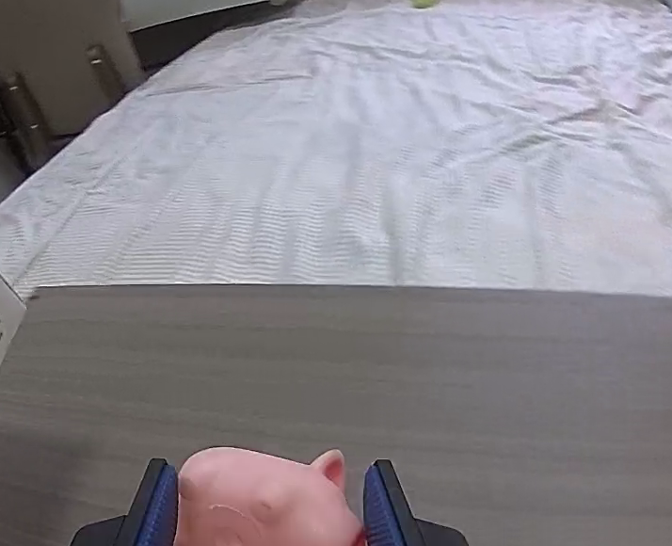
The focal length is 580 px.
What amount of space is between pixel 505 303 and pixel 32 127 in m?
1.438

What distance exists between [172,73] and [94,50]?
0.758 ft

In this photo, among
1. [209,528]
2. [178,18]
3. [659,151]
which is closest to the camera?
[209,528]

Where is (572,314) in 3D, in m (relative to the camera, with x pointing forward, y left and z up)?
(0.270, -0.118, -0.018)

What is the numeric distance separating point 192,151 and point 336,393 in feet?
1.951

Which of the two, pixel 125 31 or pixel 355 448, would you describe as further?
pixel 125 31

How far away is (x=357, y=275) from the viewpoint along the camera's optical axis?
0.479 m

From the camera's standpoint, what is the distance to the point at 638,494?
0.187m

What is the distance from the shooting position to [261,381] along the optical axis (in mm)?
268

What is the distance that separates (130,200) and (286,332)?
460 millimetres

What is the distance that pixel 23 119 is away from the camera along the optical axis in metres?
1.337

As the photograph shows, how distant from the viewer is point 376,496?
0.344 ft

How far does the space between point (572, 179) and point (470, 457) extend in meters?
0.426

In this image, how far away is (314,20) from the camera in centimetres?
129.1

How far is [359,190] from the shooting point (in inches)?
23.29

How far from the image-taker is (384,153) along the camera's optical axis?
2.140 ft

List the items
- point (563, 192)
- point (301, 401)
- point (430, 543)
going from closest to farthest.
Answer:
point (430, 543) → point (301, 401) → point (563, 192)

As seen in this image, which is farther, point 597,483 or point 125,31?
point 125,31

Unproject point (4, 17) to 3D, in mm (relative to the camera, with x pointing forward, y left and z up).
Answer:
(1093, 740, 626)

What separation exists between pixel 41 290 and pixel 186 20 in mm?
1276

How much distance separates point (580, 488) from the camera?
195 mm

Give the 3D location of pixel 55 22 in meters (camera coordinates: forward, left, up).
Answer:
(1.114, 0.610, 0.591)

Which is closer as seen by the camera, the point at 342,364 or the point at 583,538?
the point at 583,538
